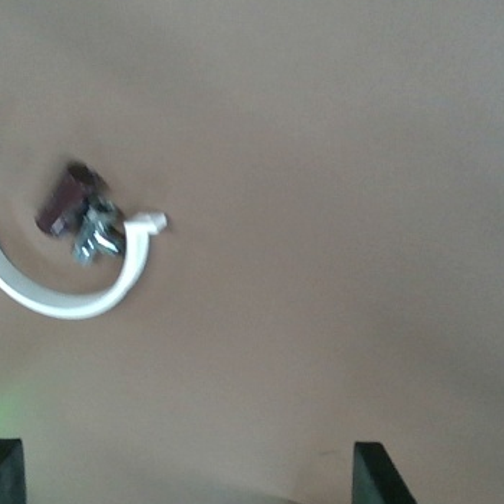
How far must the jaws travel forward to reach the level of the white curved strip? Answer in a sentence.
That'd be 342 mm.

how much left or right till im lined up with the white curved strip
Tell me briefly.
Probably 144 mm to the left.

